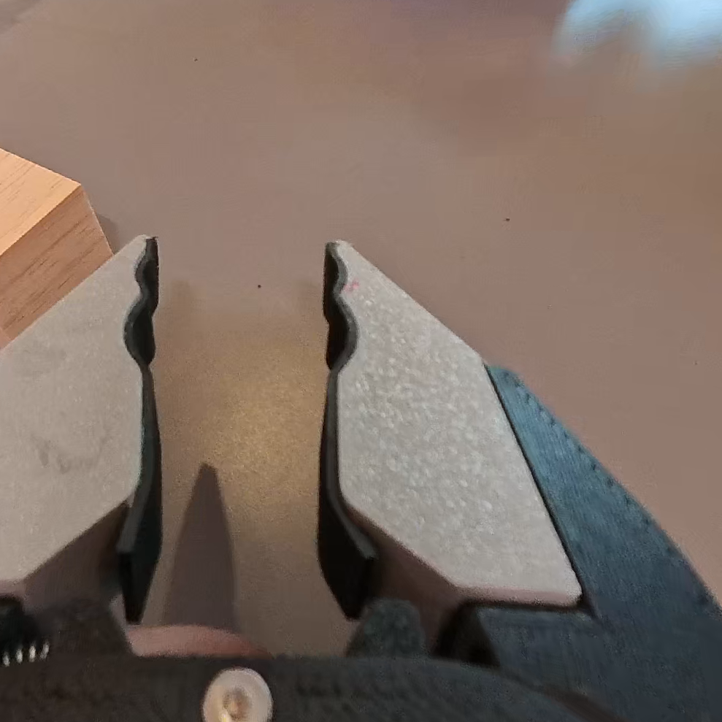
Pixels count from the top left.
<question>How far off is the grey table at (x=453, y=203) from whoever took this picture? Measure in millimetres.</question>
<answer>247 millimetres</answer>
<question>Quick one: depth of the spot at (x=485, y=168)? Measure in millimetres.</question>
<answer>259 millimetres</answer>
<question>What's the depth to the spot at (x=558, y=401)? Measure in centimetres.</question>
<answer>20.1 centimetres</answer>
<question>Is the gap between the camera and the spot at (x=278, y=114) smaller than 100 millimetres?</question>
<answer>no</answer>
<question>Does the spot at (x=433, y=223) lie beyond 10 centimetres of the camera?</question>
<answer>yes</answer>
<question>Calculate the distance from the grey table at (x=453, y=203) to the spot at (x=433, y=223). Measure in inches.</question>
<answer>0.6 inches</answer>
